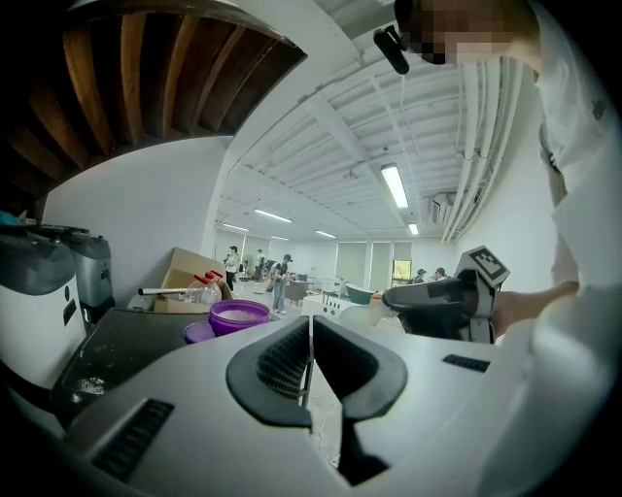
dist the spot at x=212, y=122 to the tub seen at x=240, y=314	1.76 meters
dist the spot at x=362, y=246 to the spot at x=430, y=240	2.24 meters
dist the spot at x=267, y=202 to the spot at x=360, y=248	3.24 meters
dist the spot at x=353, y=142 to the spot at x=184, y=196	1.82 meters
the tub seen at x=240, y=314/the spot at x=362, y=246 closer to camera	The tub seen at x=240, y=314
viewer distance to the spot at x=353, y=142	1.36 meters
